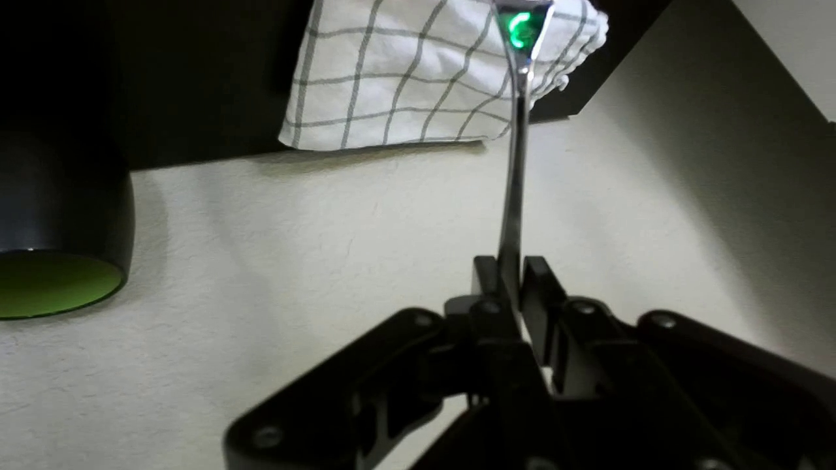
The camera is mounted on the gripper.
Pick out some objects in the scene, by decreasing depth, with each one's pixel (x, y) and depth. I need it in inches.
- white checkered cloth: [368, 73], 13.0 in
- black and green mug: [67, 218], 9.4 in

